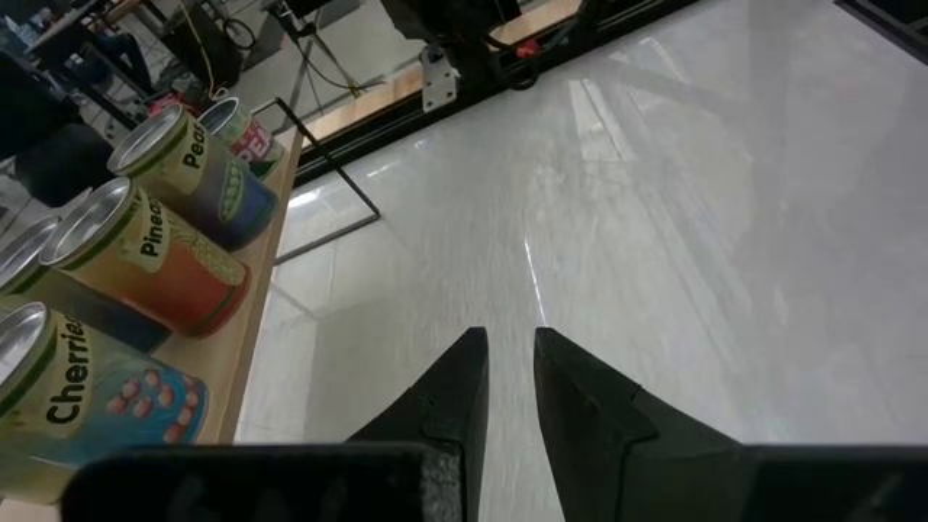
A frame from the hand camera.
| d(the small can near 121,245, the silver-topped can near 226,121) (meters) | 0.161 |
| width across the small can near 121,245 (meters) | 0.061 |
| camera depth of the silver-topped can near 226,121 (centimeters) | 38.8 |
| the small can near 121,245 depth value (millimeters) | 268 |
